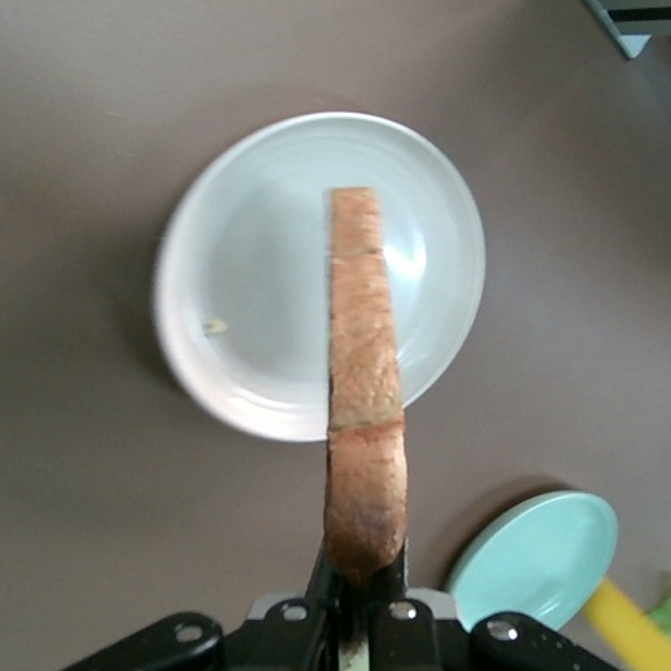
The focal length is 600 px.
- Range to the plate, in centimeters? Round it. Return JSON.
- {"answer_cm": 35}
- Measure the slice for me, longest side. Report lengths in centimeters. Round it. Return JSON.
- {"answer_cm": 9}
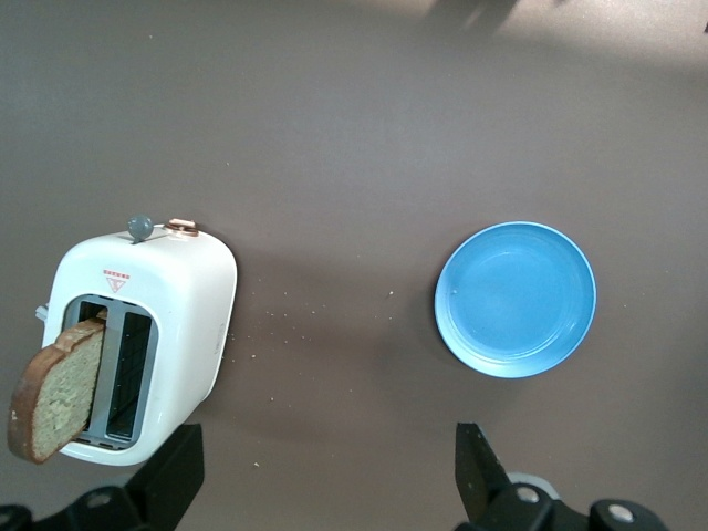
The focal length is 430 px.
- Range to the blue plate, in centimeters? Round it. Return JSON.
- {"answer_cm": 55}
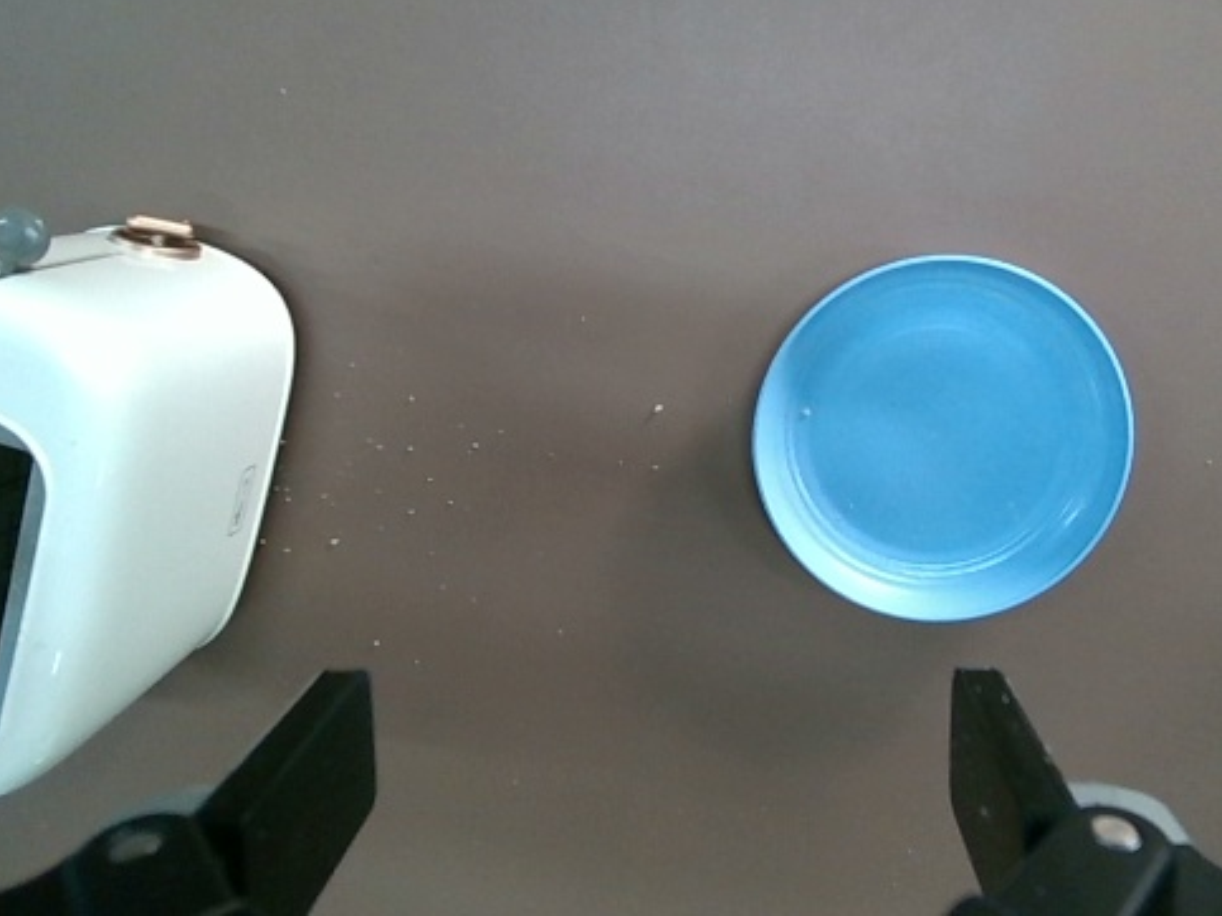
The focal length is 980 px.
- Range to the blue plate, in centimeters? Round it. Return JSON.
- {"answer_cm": 53}
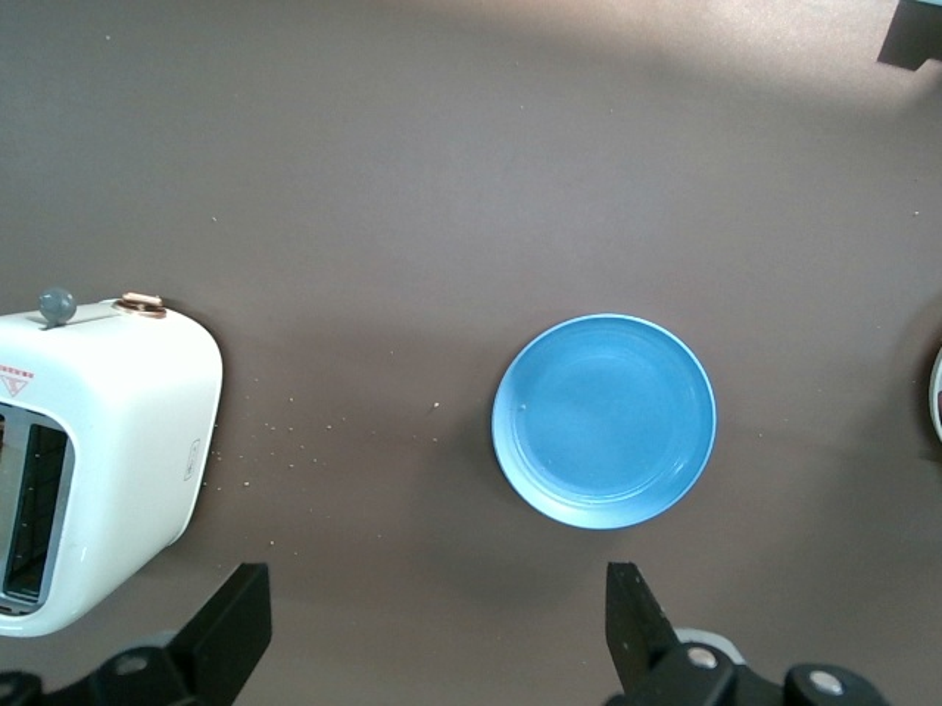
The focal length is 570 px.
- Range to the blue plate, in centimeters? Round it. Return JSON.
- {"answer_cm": 53}
